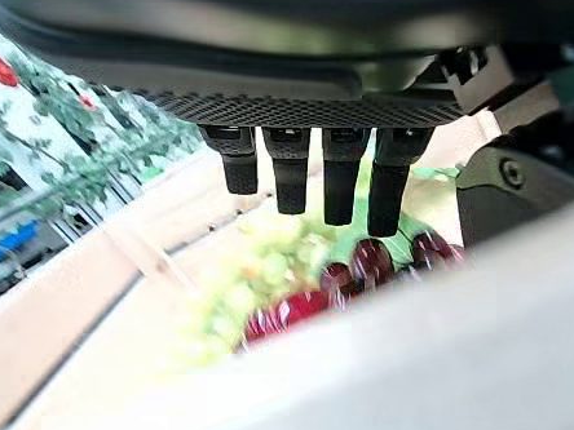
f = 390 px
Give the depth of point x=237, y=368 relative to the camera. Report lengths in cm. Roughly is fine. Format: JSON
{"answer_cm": 8}
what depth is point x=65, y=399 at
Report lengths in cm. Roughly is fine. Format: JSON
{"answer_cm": 29}
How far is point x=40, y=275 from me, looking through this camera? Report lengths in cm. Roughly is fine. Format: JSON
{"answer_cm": 33}
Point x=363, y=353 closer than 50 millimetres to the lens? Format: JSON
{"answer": false}
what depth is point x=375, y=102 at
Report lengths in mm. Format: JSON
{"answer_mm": 80}
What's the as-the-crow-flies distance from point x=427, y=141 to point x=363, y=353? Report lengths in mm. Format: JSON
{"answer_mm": 69}
